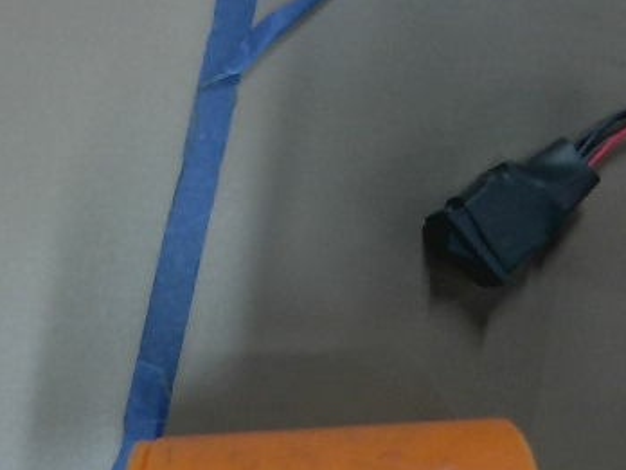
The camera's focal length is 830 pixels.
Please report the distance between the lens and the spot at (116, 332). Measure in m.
0.196 metres

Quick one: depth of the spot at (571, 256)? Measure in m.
0.204 metres

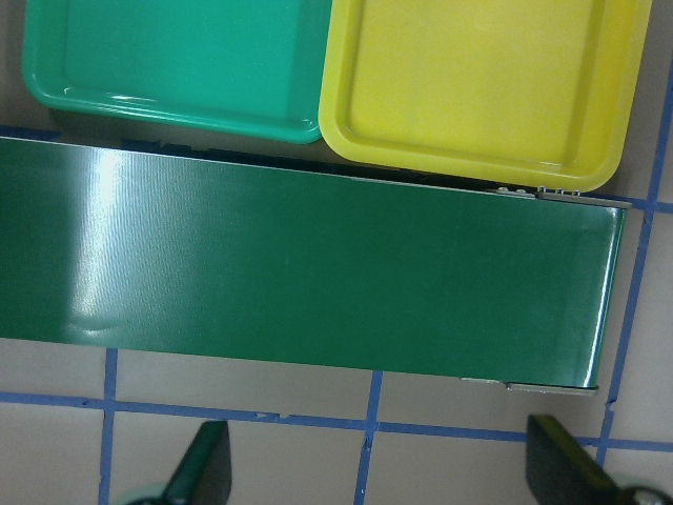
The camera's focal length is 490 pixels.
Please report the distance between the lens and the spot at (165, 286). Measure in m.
0.374 metres

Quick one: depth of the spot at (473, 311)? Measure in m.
0.389 metres

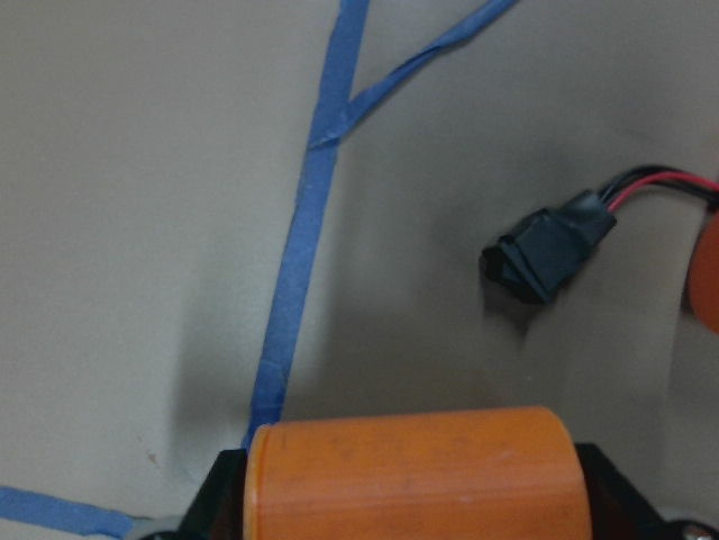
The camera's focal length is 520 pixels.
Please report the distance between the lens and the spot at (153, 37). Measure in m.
0.161 metres

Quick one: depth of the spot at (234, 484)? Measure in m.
0.130 metres

